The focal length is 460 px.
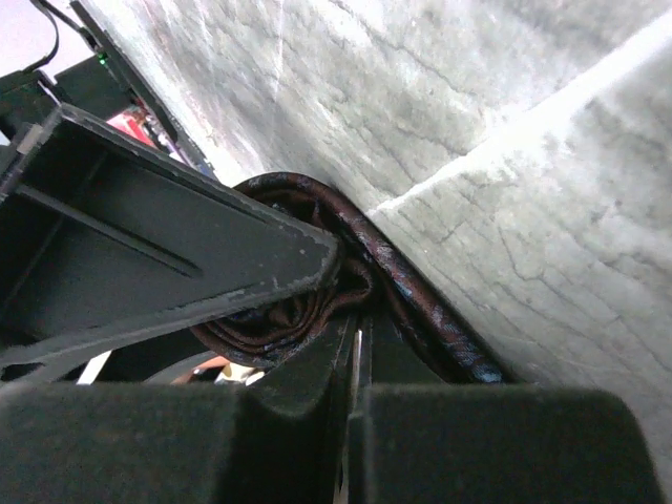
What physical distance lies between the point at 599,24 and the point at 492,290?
0.176ft

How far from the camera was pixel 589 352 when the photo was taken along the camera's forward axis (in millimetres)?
65

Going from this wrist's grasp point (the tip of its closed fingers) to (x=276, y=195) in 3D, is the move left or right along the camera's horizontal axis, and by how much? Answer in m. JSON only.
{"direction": "left", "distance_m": 0.027}

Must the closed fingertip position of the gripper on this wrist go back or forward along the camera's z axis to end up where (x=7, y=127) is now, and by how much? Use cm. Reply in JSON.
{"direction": "forward", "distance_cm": 31.5}

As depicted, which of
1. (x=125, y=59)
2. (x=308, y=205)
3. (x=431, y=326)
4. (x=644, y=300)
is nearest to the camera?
(x=644, y=300)

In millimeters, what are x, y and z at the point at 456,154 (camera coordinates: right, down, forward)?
(17, -14, 64)

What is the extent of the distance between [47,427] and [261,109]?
0.124m

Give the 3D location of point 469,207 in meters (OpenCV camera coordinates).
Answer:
(0.021, -0.007, 0.070)

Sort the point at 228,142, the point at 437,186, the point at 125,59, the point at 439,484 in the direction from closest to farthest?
1. the point at 439,484
2. the point at 437,186
3. the point at 228,142
4. the point at 125,59

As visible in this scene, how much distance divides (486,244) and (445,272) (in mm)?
24

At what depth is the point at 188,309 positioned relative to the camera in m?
0.119

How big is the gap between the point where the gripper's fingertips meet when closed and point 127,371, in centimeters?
9.3

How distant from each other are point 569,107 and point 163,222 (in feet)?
0.356

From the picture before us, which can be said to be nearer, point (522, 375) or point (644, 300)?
point (644, 300)

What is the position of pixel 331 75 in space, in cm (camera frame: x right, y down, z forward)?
(-0.1, -3.2, 8.4)

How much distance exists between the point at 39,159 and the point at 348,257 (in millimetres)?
81

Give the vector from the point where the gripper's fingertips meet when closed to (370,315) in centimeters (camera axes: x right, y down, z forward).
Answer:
(0.0, -0.1, -2.7)

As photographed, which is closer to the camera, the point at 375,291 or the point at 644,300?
the point at 644,300

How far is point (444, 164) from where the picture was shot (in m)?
0.069

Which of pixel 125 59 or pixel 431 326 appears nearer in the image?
pixel 431 326

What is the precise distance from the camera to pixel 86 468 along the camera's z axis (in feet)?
0.104

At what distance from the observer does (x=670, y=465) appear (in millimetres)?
65

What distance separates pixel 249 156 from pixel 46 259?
4.19 inches

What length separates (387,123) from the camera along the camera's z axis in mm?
76

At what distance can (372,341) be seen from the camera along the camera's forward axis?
0.333 ft

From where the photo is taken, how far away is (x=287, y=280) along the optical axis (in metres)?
0.117

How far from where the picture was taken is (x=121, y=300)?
0.405 ft
